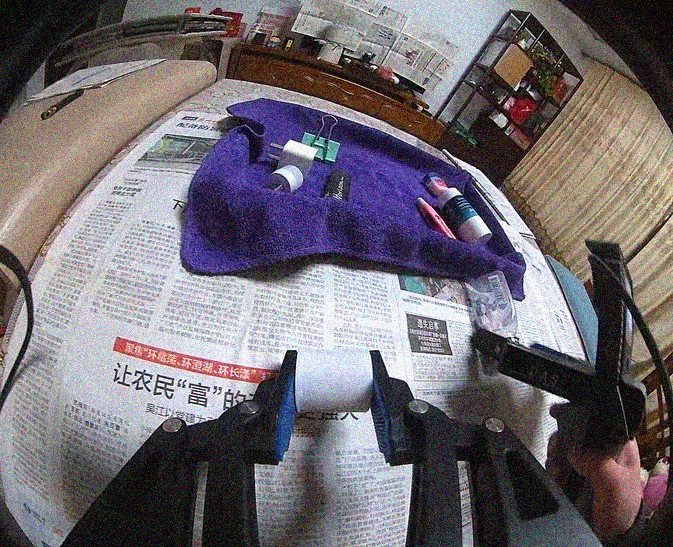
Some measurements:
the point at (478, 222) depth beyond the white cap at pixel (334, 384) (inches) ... 6.0
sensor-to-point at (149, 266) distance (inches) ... 4.9
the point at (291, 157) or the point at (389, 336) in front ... point at (389, 336)
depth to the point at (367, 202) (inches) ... 9.2
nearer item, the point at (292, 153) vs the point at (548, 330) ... point at (292, 153)
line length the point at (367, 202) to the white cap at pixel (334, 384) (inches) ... 7.3
